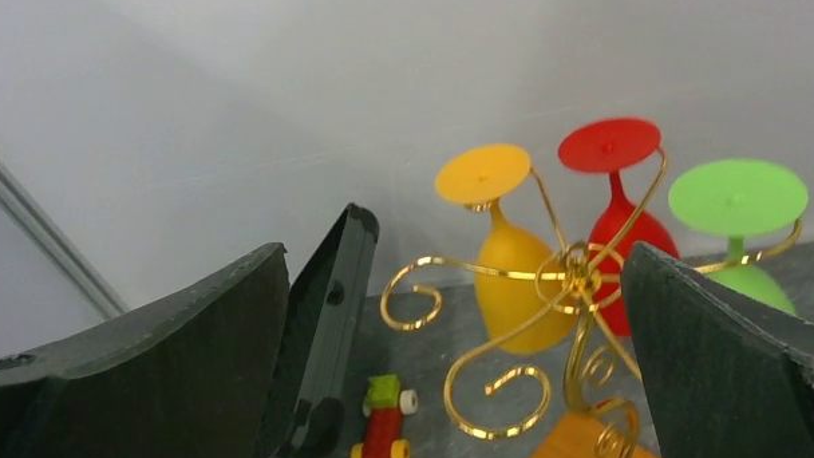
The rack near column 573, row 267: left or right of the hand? Right.
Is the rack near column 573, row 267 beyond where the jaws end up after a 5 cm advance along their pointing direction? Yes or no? Yes.
